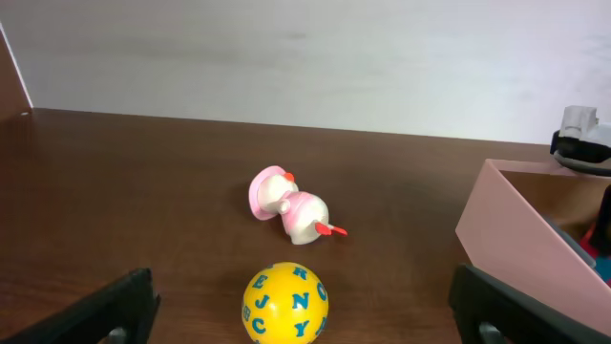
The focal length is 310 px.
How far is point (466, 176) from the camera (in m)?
0.499
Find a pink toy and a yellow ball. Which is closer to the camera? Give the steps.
Pink toy: at (277, 197), depth ≈ 35.0 cm
Yellow ball: at (284, 302), depth ≈ 22.3 cm
Comparison: 22.3 < 35.0
Closer: yellow ball
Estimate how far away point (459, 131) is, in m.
0.624
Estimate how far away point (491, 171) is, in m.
0.312
